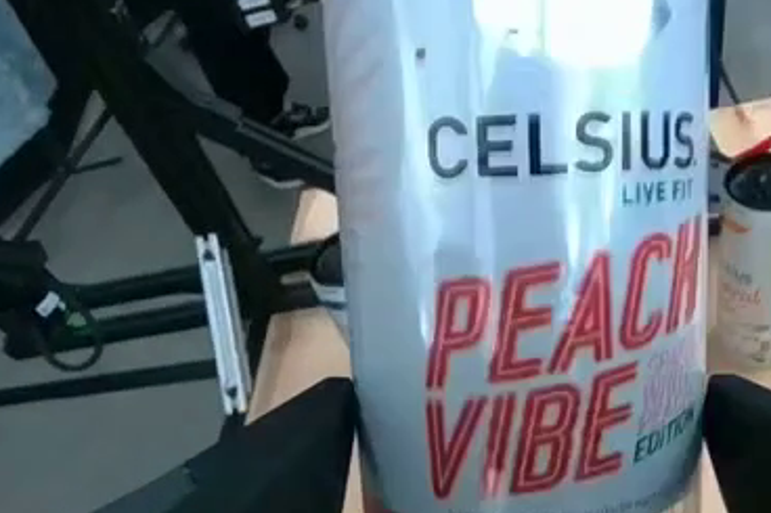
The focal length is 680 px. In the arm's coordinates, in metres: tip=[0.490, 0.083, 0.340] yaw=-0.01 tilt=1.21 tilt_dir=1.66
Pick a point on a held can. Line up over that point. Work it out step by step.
Held can: at (537, 321)
Where the gripper would land: (546, 412)
Offset right in the image: about 0.004 m
Offset up in the image: about -0.008 m, ignoring height (the point only appears above the landing spot because of the viewpoint)
Image right, in the arm's axes = (cos(yaw), sin(yaw)) = (cos(-0.01), sin(-0.01)) = (1.000, -0.010)
Image up, in the arm's axes = (-sin(yaw), cos(yaw)) = (0.010, 1.000)
Move = offset right * image right + offset up * image up = 0.004 * (1.000, -0.010) + (-0.008) * (0.010, 1.000) = (0.004, -0.008) m
Goal = tip + move = (0.490, 0.083) + (0.004, -0.008) = (0.494, 0.075) m
Length of the move = sqrt(0.004^2 + (-0.008)^2) = 0.009 m
Lined up before the move (within 0.02 m)? 0.009 < 0.02, so yes
